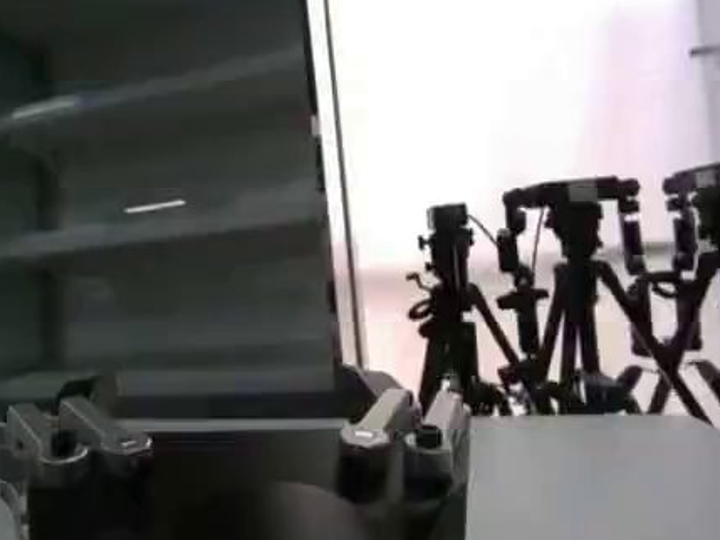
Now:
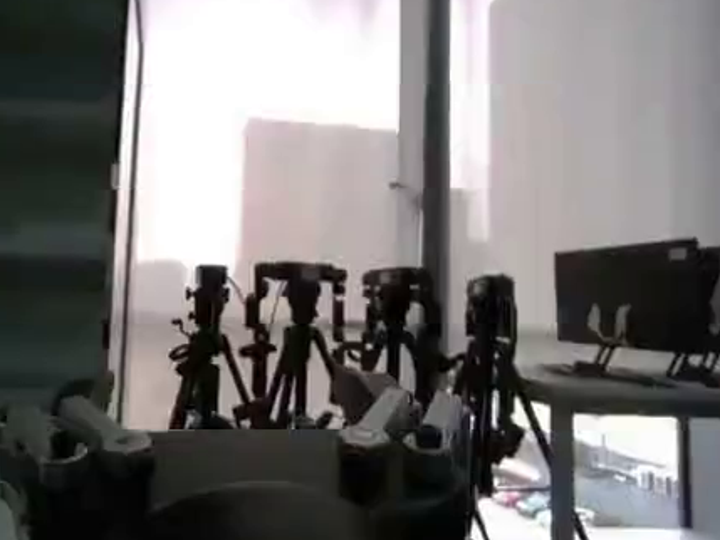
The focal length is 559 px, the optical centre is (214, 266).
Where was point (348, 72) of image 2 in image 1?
out of view
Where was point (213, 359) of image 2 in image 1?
[465, 315]
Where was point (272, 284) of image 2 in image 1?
[530, 213]
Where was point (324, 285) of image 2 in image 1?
[606, 205]
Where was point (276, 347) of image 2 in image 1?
[546, 292]
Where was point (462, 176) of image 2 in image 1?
out of view
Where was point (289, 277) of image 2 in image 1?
[551, 202]
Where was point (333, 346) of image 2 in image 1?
[628, 281]
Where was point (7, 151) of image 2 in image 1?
[206, 126]
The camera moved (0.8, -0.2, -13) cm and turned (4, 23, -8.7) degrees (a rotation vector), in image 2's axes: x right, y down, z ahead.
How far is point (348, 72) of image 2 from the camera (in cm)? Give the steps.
In image 1: out of view, so can't triangulate
Depth ≈ 201.3 cm
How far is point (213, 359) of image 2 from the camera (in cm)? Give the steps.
In image 1: (465, 315)
Lens distortion: small
Without the rotation = (465, 315) rotated by (-4, -23, 8.7) degrees = (215, 367)
Shift in y = 367 − 359 = 8 px, too small to triangulate
Depth ≈ 137.6 cm
